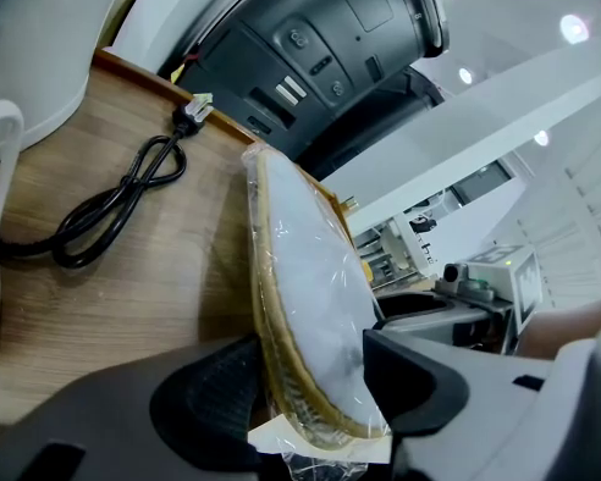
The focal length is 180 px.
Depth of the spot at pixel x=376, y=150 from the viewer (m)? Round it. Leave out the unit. 0.66
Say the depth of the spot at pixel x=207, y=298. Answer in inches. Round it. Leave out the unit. 5
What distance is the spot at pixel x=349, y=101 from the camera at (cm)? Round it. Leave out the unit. 61
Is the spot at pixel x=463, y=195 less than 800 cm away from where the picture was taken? Yes
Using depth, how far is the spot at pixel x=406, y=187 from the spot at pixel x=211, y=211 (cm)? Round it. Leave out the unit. 65
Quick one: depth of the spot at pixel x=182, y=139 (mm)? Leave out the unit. 150
